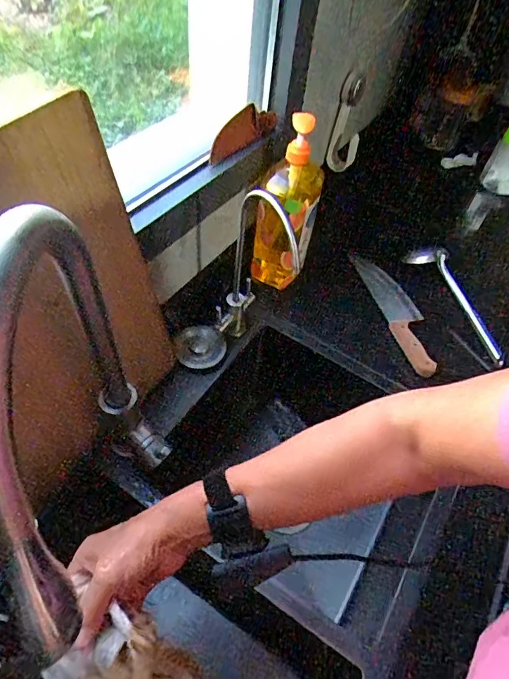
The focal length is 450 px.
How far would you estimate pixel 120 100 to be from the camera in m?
2.340

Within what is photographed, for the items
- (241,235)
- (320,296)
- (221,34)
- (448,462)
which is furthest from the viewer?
(320,296)

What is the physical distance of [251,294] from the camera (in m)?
0.716

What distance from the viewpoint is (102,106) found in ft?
7.729

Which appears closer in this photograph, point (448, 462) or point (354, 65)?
point (448, 462)

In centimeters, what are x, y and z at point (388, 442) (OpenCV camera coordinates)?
(10.6, 8.1, 35.1)

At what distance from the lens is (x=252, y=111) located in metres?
0.625

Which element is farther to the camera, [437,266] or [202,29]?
[437,266]

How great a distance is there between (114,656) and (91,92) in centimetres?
264.3

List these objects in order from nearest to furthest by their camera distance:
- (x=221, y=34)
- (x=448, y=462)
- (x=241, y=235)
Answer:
(x=448, y=462), (x=241, y=235), (x=221, y=34)

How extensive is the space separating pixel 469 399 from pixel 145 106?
251.3 cm

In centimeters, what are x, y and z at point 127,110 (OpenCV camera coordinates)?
(-67.3, -121.7, 236.0)

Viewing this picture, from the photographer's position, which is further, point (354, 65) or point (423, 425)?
point (354, 65)

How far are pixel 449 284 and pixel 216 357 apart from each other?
0.438 m

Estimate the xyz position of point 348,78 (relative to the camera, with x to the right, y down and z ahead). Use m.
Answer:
(0.150, -0.418, 0.713)

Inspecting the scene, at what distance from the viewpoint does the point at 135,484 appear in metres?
0.580

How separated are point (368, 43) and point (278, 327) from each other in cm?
43.1

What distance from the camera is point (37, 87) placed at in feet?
1.252

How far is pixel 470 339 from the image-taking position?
77.3 centimetres

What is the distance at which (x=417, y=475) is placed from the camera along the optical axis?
354 mm

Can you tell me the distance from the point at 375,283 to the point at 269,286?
7.82 inches

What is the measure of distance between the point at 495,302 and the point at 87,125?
67.3cm

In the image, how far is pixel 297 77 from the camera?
0.639 meters
